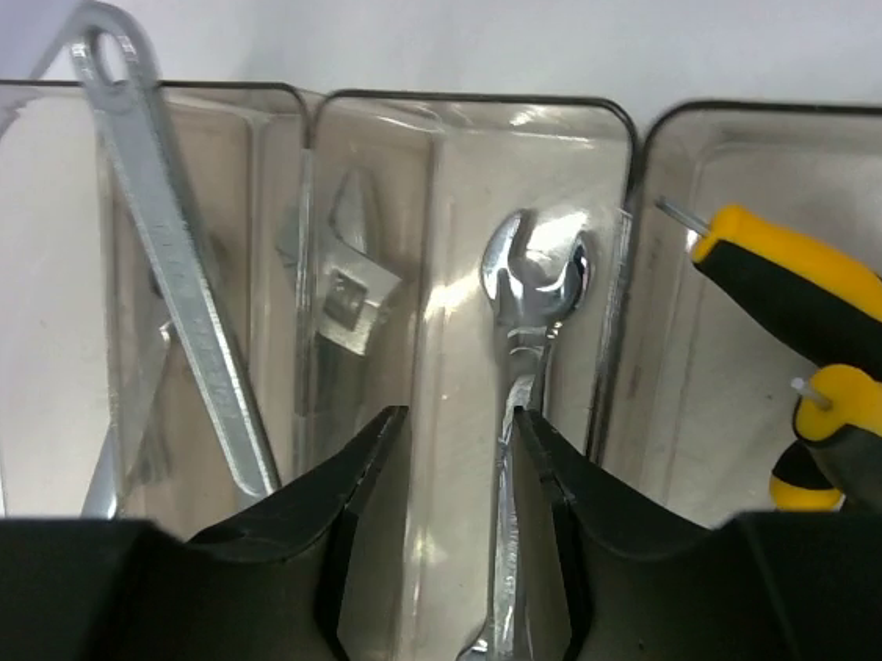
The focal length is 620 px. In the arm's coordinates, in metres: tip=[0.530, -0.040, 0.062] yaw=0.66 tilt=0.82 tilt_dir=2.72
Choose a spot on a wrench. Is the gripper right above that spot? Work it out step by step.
Wrench: pixel (130, 118)
Where the gripper would land: (530, 380)
Error right in the image ≈ -0.092 m
Error up in the image ≈ 0.077 m
Image right, in the arm's axes = (cos(yaw), sin(yaw)) = (cos(0.66), sin(0.66)) = (0.790, 0.613)
Image up, in the arm's axes = (-sin(yaw), cos(yaw)) = (-0.613, 0.790)
Move = error right × image right + error up × image up = -0.092 × (0.790, 0.613) + 0.077 × (-0.613, 0.790) = (-0.120, 0.004) m
New position = tip + move = (0.530, -0.040) + (-0.120, 0.004) = (0.410, -0.036) m
Length of the move = √((-0.120)² + 0.004²) = 0.120 m
Lined up (within 0.02 m)? 0.120 ≥ 0.02, so no
